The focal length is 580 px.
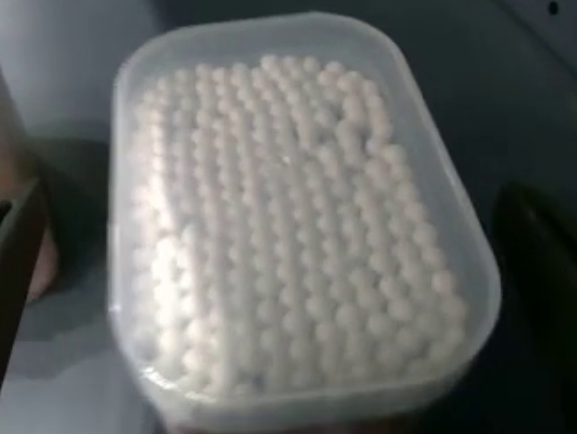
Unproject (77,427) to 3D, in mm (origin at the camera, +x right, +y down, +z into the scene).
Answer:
(-58, 57, 152)

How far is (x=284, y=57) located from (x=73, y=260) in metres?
0.11

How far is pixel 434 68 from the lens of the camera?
10.15 inches

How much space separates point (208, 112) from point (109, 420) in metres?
0.09

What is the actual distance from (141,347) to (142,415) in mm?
72

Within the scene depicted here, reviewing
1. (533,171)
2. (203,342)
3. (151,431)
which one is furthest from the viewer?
(533,171)

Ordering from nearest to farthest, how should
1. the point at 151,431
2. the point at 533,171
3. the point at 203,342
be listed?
1. the point at 203,342
2. the point at 151,431
3. the point at 533,171

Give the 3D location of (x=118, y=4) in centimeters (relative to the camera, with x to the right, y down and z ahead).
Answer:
(-8.6, -10.7, 28.5)

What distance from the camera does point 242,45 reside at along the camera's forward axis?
0.12 meters

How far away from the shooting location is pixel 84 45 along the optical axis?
0.26m

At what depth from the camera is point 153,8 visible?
28.3cm

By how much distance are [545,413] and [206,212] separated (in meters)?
0.12

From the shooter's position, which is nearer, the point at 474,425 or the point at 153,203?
the point at 153,203

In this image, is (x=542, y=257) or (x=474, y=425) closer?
(x=542, y=257)

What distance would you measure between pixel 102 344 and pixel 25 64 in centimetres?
15.2

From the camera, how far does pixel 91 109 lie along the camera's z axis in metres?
0.24

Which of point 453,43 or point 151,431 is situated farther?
point 453,43

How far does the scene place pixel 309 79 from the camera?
12.3 cm

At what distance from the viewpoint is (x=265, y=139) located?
11.7cm

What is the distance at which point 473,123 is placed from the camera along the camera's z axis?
0.778ft

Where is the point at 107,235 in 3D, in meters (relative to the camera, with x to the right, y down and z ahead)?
(-0.063, 0.006, 0.195)

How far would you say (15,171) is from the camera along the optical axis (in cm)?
15.7

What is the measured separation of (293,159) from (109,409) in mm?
91
